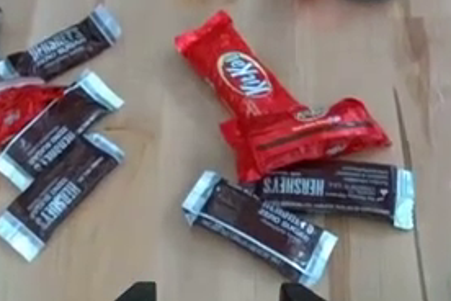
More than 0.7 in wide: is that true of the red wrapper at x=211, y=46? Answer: Yes
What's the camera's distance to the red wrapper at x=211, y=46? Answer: 30.1 cm
